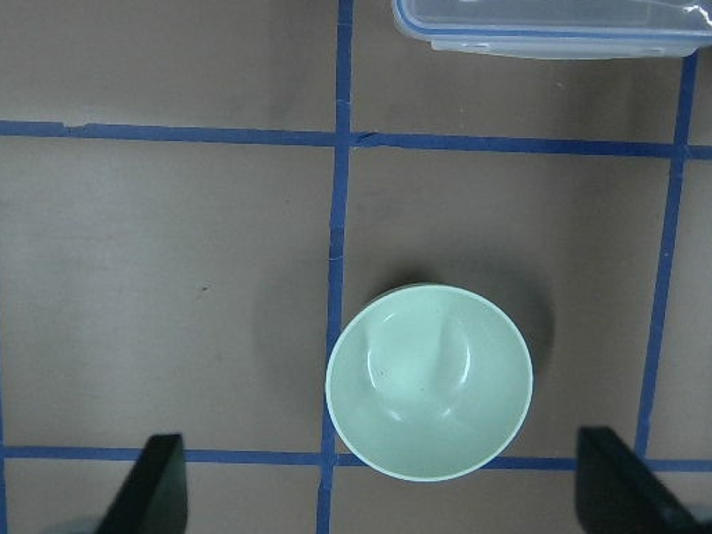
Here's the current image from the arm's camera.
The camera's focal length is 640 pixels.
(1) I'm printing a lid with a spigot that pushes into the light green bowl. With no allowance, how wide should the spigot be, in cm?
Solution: 12.7
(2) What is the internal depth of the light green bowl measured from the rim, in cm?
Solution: 4.8
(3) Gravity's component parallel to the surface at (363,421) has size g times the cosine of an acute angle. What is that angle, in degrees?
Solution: 32
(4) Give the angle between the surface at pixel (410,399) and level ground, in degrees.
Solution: 18
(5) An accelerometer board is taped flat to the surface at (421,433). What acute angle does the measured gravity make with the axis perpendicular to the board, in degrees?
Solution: 59
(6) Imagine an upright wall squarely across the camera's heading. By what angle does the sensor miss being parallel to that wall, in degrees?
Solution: 76
